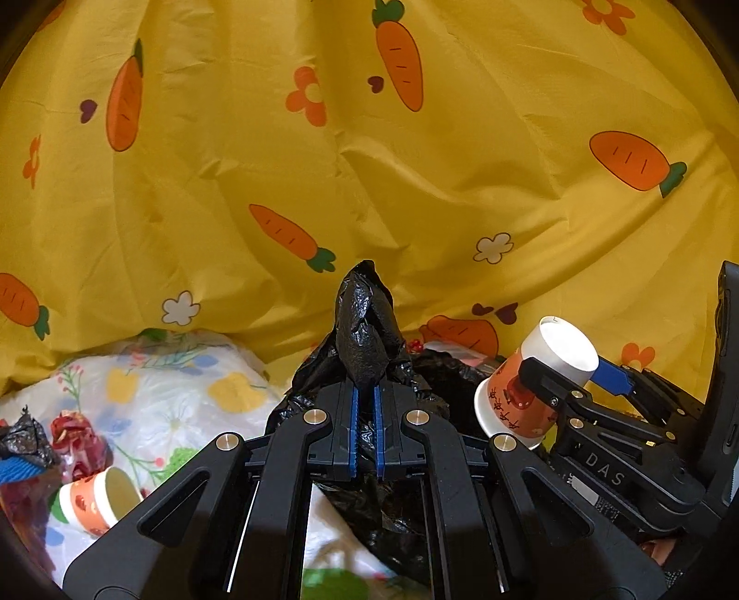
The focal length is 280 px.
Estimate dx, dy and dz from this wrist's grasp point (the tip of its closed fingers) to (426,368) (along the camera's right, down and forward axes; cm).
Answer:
(8.2, 6.6, 23.5)

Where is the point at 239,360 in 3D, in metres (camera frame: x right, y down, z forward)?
(-0.194, 0.102, 0.396)

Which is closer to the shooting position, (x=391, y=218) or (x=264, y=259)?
(x=391, y=218)

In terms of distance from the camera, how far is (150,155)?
264 millimetres

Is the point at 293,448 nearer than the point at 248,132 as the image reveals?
Yes

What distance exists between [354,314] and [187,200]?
0.389m

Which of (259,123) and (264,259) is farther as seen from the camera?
(264,259)

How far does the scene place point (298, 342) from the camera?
1.852 ft

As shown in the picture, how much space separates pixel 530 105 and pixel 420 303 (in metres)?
0.372

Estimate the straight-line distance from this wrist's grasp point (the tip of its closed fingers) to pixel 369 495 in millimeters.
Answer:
148

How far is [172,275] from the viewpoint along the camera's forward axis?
1.062 ft

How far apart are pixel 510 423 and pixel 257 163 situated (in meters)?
0.419

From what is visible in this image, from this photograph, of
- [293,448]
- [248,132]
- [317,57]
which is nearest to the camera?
[293,448]

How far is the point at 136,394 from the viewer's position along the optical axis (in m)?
0.266

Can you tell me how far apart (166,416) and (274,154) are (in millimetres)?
368

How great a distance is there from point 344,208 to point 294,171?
8.7cm

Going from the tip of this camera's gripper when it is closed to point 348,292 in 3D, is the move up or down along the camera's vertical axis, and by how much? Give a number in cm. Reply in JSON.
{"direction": "up", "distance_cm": 3.5}

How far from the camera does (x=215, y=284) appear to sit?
0.391 meters

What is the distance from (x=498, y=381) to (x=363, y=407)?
125 mm

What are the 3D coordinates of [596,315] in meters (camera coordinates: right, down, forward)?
(0.339, 0.032, 0.310)

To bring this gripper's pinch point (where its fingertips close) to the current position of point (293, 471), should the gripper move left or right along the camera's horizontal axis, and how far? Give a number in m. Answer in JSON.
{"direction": "left", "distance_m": 0.016}

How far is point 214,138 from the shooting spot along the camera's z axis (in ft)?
1.123

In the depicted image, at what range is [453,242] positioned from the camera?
0.390m

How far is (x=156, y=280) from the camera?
0.304 meters

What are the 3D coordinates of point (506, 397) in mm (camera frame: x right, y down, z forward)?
(93, 68, 159)

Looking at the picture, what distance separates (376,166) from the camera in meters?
0.373

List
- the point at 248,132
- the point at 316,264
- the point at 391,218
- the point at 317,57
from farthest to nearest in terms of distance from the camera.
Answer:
the point at 316,264, the point at 391,218, the point at 248,132, the point at 317,57
